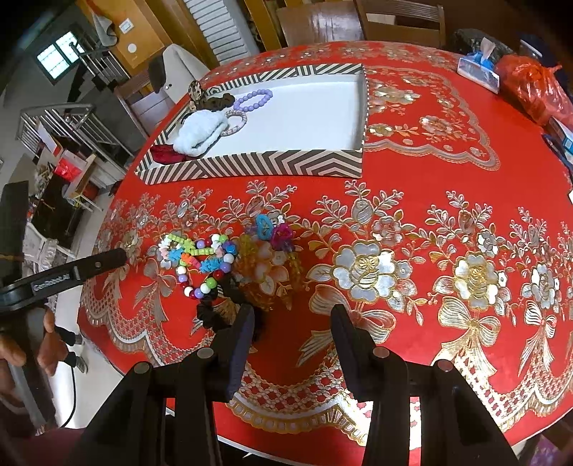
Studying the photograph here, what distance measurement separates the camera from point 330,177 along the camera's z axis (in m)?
0.206

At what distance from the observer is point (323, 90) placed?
271 millimetres

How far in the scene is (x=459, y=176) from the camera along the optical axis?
0.169 meters

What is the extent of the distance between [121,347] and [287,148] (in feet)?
1.047

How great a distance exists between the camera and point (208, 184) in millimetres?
251

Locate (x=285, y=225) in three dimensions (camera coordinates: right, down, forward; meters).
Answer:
(-0.003, -0.025, 0.191)

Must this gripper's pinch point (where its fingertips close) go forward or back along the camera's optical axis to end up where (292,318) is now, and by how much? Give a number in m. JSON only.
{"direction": "forward", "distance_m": 0.038}

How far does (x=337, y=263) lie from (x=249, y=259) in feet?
0.250

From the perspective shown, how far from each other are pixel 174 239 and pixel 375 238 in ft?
0.655

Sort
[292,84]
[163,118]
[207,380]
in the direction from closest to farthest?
[207,380] < [292,84] < [163,118]

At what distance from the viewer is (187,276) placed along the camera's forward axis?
0.665 feet

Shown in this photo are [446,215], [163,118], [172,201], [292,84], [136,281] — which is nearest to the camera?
[446,215]

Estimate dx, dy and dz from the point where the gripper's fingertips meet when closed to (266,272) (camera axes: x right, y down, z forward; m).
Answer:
(-0.020, -0.021, 0.057)

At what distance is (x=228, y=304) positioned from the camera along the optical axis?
184 millimetres

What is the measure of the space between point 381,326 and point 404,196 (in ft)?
0.383

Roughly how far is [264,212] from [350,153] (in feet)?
0.319

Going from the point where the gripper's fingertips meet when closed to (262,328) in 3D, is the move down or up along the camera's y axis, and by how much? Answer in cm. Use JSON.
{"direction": "down", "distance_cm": 2.3}

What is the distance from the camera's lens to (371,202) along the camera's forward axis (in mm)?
185

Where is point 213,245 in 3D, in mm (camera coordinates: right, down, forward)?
(-71, -9, 201)

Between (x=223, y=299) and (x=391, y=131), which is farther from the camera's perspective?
(x=391, y=131)

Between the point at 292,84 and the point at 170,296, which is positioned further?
the point at 292,84

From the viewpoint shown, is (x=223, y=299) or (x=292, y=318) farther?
(x=223, y=299)

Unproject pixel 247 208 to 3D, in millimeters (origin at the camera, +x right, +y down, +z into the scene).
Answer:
(-42, -47, 218)

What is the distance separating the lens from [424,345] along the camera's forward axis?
131 millimetres

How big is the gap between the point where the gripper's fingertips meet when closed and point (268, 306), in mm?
50

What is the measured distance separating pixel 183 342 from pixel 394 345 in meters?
0.183

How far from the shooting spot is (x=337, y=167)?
187mm
